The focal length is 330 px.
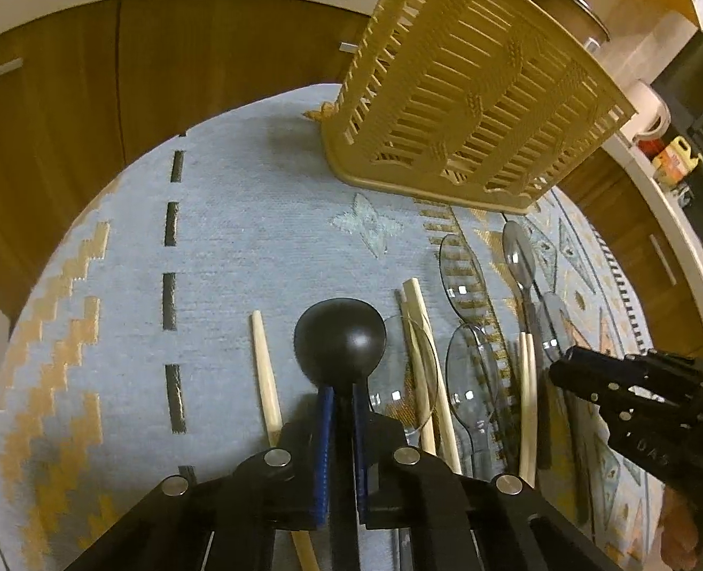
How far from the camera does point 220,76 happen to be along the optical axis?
27.8cm

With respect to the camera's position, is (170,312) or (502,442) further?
(502,442)

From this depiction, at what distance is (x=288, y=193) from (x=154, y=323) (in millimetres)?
97

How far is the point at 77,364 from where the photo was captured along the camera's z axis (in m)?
0.095

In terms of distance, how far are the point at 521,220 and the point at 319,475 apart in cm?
25.8

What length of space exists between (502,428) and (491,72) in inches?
7.18

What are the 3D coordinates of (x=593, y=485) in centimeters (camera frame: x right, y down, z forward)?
(17.9, 14.0, 15.7)

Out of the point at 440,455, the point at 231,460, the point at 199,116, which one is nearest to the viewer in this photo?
the point at 231,460

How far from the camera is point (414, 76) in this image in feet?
0.427

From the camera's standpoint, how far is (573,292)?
0.238 metres

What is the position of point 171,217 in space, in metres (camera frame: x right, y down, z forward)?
(-0.087, -0.035, 0.141)

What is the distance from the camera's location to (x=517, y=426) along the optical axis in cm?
15.5

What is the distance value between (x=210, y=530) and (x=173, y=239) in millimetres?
123

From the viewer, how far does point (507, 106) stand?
0.146m

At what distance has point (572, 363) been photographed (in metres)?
0.164

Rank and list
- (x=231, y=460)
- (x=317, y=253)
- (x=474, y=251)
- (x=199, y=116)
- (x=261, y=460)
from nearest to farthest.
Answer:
(x=261, y=460) → (x=231, y=460) → (x=317, y=253) → (x=474, y=251) → (x=199, y=116)

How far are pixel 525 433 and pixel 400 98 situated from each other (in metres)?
0.184

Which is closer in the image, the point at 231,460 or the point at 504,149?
the point at 231,460

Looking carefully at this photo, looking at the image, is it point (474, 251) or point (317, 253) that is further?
point (474, 251)

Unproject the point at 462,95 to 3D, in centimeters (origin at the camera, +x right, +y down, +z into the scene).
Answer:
(5.6, -9.7, 14.0)

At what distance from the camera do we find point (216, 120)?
18.1cm

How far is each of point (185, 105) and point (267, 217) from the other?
256 millimetres

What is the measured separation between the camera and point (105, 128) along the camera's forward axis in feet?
0.863
